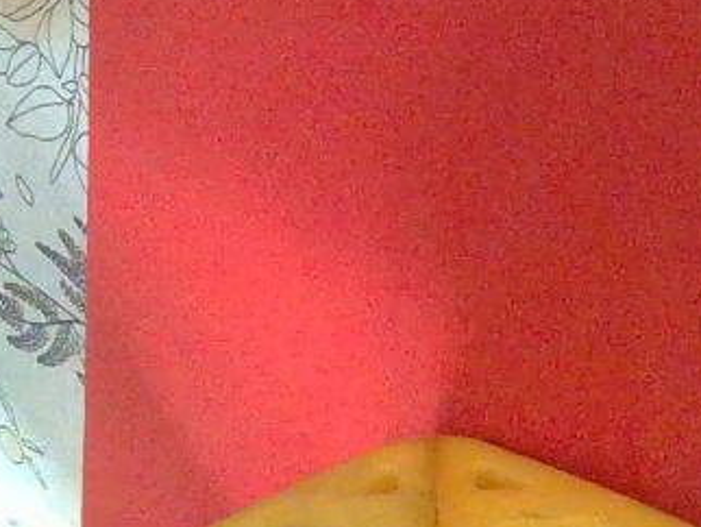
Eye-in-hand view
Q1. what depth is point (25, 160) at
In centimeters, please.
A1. Its depth is about 13.5 centimeters.

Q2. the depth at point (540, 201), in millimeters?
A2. I'd say 76 millimeters.

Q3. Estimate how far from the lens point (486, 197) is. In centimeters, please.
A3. Roughly 8.0 centimeters.

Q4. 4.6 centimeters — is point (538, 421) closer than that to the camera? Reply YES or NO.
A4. NO

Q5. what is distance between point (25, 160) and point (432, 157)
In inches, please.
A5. Approximately 3.1 inches.

